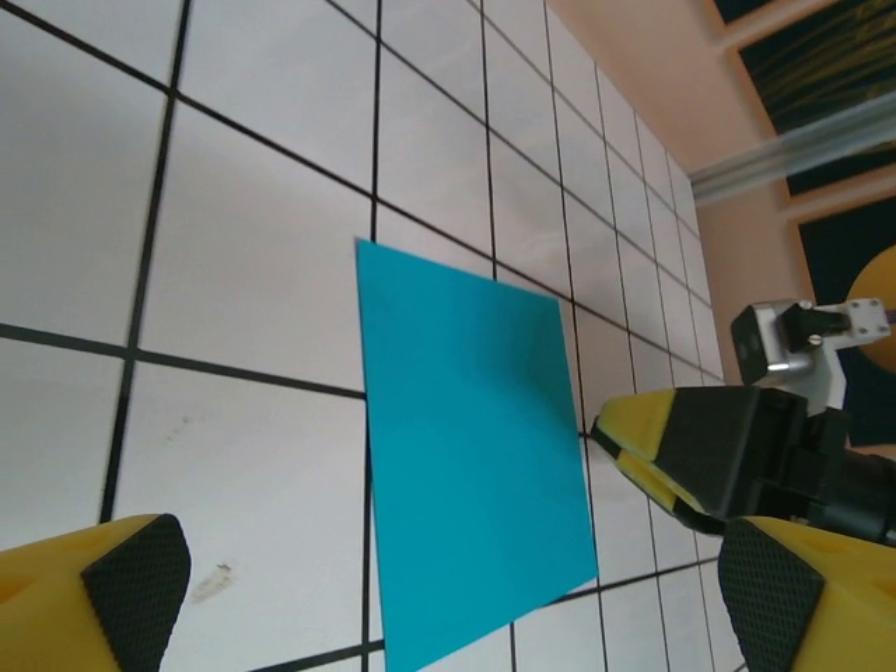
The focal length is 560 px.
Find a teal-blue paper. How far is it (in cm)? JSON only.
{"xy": [483, 524], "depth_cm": 28.6}
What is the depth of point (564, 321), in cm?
40.3
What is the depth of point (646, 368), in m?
0.50
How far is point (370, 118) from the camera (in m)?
0.28
